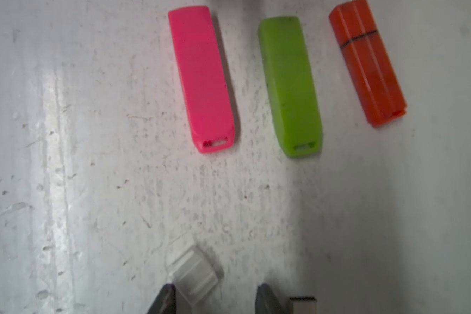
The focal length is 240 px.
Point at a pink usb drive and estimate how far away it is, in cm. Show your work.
Location: (194, 35)
Edges: (188, 7), (217, 150)
Size in the image = √((217 - 188)² + (150 - 7)²) = 146 px
Real size ≈ 5.7 cm
Distance from the camera = focal length · real size / size in the image = 240 · 5.7 / 146 = 9.4 cm
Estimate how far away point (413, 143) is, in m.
0.117
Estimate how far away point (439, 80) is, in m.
0.122
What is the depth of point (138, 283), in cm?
9.7
